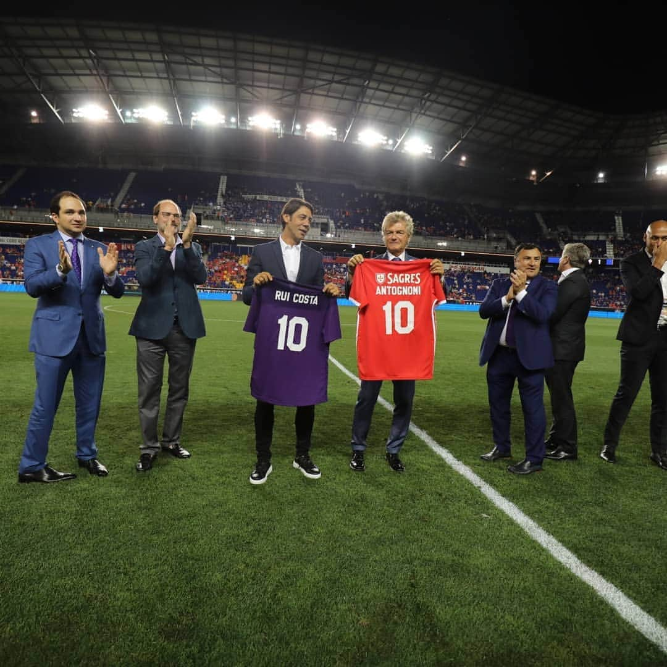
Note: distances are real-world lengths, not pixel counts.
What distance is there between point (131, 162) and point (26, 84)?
11.8m

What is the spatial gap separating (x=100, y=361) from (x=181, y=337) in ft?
2.21

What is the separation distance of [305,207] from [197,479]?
2355mm

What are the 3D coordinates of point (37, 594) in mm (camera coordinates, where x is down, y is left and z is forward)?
(1227, 1393, 2053)

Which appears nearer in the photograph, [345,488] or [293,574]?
[293,574]

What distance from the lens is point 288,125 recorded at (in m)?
35.3

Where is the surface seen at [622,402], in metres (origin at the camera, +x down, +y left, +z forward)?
(0.68, -2.87, 4.33)

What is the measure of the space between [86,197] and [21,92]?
1034 centimetres

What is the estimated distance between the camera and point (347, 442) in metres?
4.63

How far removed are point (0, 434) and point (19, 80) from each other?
3452 cm

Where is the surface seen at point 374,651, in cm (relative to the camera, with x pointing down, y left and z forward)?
(130, -17, 179)

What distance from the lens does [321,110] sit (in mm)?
33031

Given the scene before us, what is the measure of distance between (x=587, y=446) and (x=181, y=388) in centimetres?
431

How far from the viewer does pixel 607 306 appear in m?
39.6

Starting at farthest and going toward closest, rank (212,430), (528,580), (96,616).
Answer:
(212,430), (528,580), (96,616)

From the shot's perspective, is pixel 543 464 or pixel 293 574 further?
pixel 543 464

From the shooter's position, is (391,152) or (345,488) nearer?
(345,488)

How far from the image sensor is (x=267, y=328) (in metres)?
3.51

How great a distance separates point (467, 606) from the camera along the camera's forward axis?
2084mm

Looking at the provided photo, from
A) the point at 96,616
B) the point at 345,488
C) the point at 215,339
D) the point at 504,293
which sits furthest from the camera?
the point at 215,339

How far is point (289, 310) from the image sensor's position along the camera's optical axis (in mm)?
3527

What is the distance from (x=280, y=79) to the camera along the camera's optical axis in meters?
29.2

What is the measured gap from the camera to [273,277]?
347 cm
